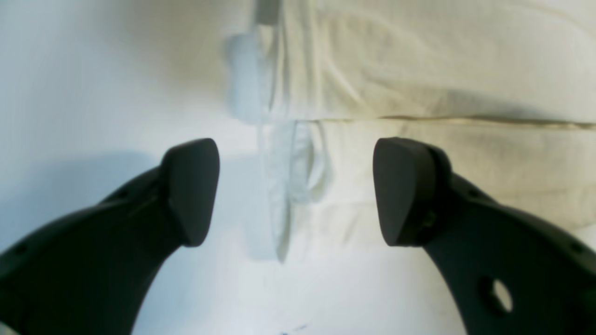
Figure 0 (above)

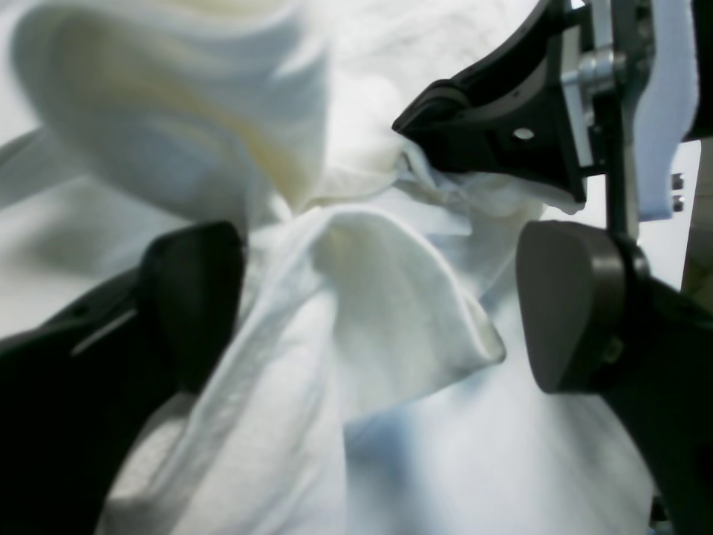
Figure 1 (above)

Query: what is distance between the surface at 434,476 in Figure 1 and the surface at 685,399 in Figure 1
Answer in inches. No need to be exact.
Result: 5
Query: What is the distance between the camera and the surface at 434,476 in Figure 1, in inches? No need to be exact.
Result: 6
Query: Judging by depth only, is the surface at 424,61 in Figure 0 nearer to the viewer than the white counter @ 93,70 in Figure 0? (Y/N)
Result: N
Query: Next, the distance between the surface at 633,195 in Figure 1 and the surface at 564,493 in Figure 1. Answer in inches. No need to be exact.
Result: 6
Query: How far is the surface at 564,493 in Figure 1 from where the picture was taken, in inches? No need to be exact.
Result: 7
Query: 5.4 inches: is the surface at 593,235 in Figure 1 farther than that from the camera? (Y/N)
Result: N
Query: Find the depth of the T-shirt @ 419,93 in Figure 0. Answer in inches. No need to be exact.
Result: 6
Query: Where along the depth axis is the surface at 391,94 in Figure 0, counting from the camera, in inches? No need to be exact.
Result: 6
